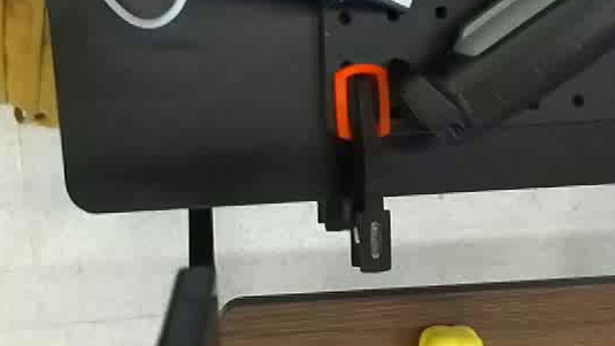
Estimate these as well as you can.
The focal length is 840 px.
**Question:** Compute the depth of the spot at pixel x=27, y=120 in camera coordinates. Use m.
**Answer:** The depth is 1.236 m.

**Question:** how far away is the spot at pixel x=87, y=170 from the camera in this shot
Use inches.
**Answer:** Estimated at 18.4 in.

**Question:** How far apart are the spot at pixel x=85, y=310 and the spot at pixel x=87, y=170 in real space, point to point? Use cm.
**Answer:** The distance is about 91.1 cm.

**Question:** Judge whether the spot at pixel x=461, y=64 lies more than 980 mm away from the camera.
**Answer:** no

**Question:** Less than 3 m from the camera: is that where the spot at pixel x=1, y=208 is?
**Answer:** yes

